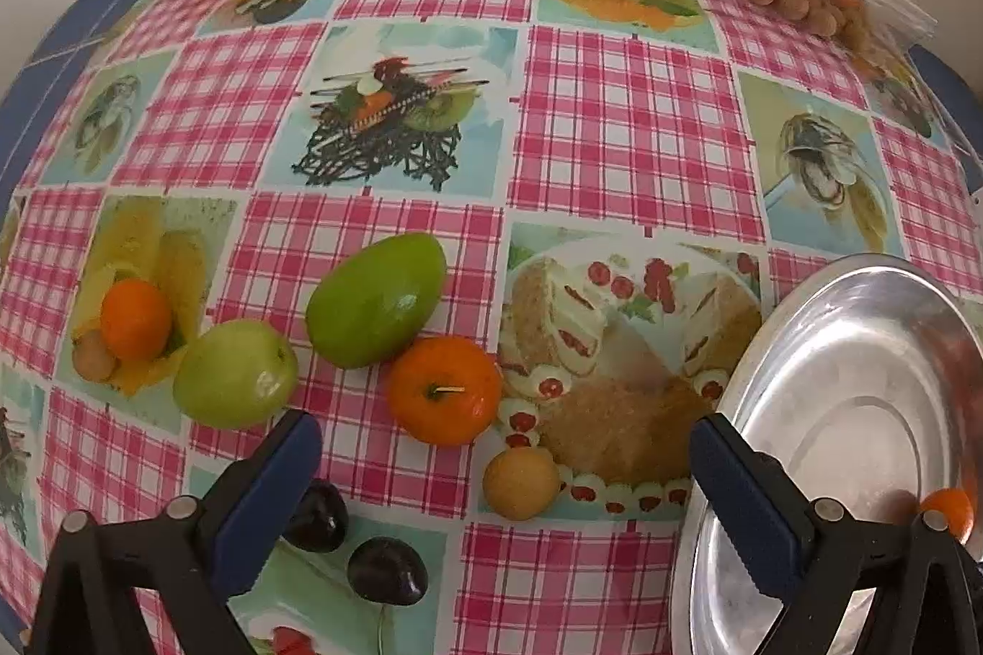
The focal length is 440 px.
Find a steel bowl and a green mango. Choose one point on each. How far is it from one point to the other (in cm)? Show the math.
Steel bowl: at (868, 385), depth ~ 15.7 cm
Green mango: at (375, 300), depth ~ 13.8 cm
Difference across the image ~ 22.3 cm
Depth difference = 15.7 - 13.8 = 1.9 cm
Total distance = sqrt(difference across the image**2 + depth difference**2) = sqrt(22.3**2 + 1.9**2) = 22.4 cm
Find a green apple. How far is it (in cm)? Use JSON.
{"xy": [235, 375], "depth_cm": 12.7}
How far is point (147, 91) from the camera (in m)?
0.21
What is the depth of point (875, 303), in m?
0.15
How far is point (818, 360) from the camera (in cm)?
15.9
